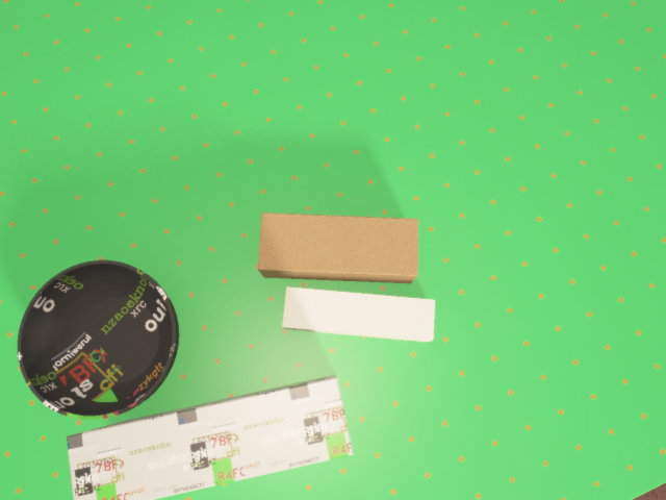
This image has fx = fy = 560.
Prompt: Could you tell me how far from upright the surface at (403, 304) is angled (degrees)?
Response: ~90°

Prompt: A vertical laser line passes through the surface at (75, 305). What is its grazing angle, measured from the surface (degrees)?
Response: ~50°

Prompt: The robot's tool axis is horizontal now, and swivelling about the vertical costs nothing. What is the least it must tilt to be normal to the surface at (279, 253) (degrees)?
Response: ~90°

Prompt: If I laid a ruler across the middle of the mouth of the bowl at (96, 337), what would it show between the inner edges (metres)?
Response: ~0.100 meters

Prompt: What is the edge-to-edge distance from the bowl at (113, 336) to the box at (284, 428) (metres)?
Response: ~0.004 meters

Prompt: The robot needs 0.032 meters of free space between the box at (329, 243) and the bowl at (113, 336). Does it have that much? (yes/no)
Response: Yes

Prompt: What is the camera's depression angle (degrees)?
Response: ~78°

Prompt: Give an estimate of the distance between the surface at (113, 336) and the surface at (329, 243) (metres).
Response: ~0.170 meters

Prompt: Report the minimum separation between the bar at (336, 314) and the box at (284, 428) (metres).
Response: ~0.029 meters

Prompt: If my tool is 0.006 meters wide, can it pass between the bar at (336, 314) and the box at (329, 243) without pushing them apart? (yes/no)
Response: Yes

